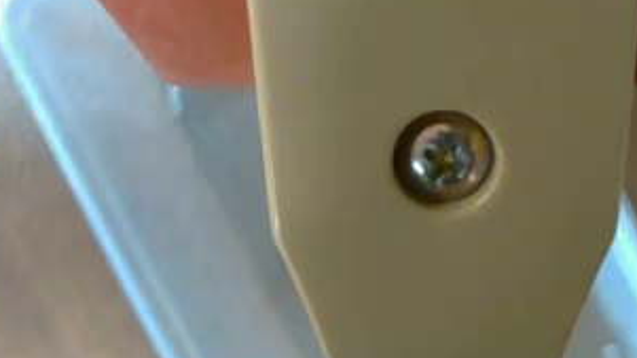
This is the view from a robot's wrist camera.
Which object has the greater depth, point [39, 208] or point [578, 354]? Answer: point [39, 208]
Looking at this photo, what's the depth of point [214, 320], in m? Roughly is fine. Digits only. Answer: 0.38
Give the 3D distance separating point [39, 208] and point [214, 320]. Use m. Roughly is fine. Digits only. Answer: 0.12
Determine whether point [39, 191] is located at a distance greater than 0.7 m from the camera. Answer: No.
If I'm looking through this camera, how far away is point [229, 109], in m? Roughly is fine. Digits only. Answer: 0.39
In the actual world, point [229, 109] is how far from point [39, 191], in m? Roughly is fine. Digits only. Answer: 0.12
